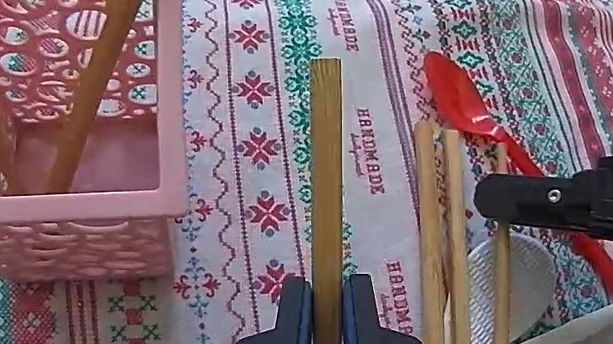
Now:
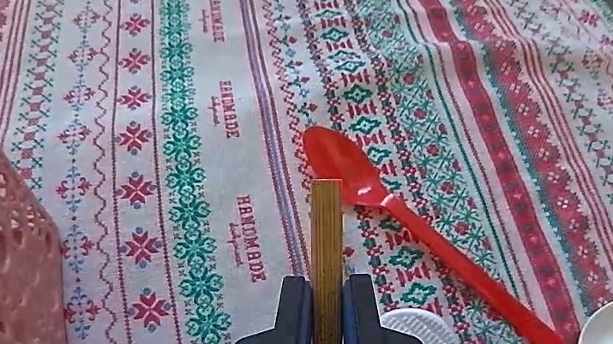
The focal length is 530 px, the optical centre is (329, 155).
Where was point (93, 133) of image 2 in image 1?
[205, 26]
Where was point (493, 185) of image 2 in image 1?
[575, 133]
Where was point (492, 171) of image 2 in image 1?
[575, 121]
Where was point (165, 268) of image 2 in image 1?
[284, 171]
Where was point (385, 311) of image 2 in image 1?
[488, 234]
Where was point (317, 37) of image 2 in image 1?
out of view
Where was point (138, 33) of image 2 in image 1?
out of view
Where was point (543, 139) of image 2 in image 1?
out of view
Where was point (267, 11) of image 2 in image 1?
out of view
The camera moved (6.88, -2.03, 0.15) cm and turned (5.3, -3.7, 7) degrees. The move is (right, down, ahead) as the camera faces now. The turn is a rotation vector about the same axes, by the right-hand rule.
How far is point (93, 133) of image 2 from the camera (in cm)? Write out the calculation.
Match in image 1: (205, 26)
Lens distortion: too large to triangulate
Estimated depth ≈ 24.4 cm
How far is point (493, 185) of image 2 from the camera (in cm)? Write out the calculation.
Match in image 1: (575, 133)
Lens distortion: too large to triangulate
Estimated depth ≈ 26.1 cm
